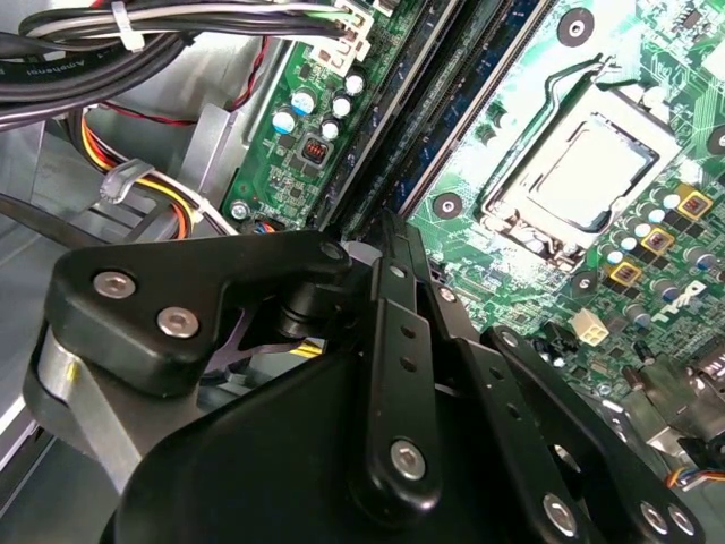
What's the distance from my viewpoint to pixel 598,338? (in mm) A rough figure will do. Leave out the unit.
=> 205
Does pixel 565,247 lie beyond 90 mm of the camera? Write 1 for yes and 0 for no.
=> 1
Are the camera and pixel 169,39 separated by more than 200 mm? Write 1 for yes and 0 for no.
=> 0
